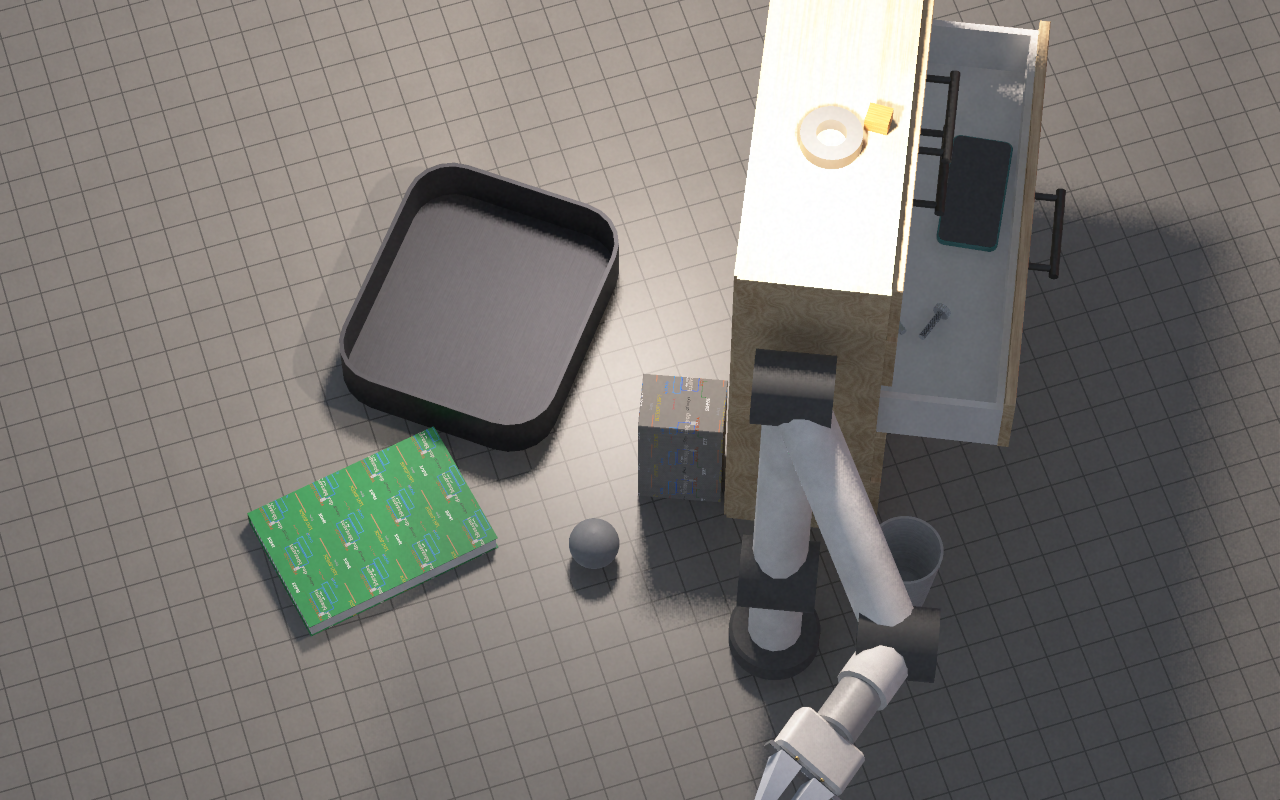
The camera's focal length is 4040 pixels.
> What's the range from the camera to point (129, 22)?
around 487 centimeters
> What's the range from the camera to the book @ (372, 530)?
around 453 centimeters
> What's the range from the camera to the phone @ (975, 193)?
around 449 centimeters
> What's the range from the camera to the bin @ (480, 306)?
around 468 centimeters
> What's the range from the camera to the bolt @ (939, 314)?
around 441 centimeters
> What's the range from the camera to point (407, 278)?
around 470 centimeters
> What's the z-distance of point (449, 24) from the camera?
around 487 centimeters
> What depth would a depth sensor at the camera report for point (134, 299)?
around 469 centimeters
